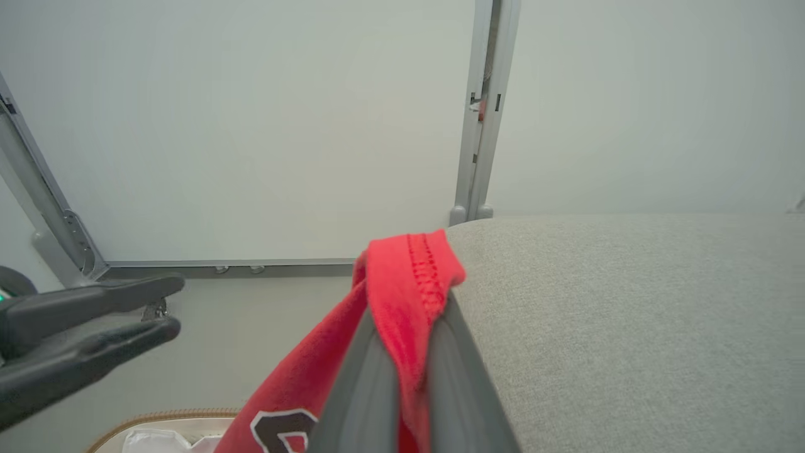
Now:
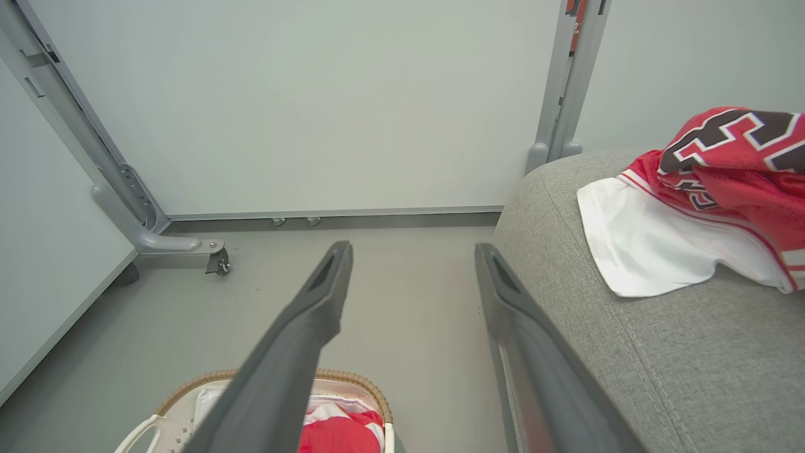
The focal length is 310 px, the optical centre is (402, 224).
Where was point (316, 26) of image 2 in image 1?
[267, 103]
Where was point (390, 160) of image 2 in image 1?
[330, 215]
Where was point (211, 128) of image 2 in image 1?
[161, 181]
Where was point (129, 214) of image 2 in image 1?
[66, 260]
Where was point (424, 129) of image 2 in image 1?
[361, 191]
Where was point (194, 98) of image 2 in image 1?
[148, 154]
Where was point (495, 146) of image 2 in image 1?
[421, 207]
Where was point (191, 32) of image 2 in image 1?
[151, 99]
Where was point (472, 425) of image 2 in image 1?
out of view
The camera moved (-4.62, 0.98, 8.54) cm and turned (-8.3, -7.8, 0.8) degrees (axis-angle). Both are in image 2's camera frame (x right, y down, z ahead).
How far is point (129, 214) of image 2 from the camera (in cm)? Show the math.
Match in image 1: (66, 260)
Lens distortion: too large to triangulate
Depth ≈ 64.0 cm
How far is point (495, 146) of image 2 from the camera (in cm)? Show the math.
Match in image 1: (421, 207)
Lens distortion: small
Corrected for the turn = (421, 207) rotated by (8.3, 7.8, -0.8) degrees = (464, 160)
Disparity in x = 464 − 495 = -31 px
Pixels from centre = 464 − 402 = 62 px
Depth = (focal length × move right − pixels from centre × move ahead) / disparity = (310 × (-4.62) − 62 × 8.54) / (-31) = (-1432.2 − 529.48) / (-31) = -1961.68 / (-31) = 63.3 cm
